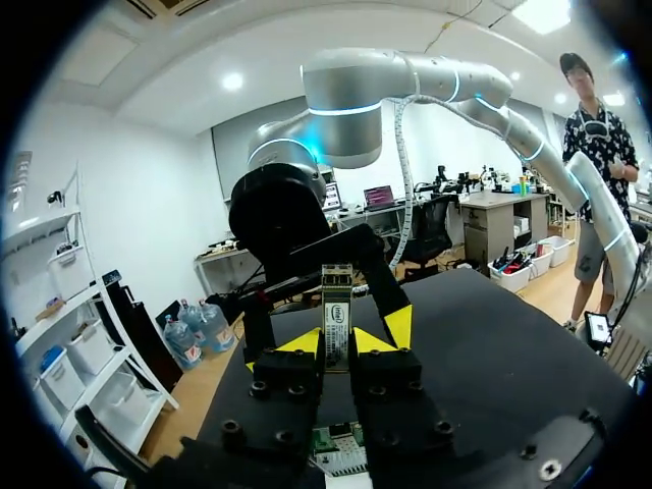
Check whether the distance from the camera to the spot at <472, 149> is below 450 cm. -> Yep
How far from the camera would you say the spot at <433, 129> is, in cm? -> 248.9
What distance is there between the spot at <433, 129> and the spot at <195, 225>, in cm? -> 356.7
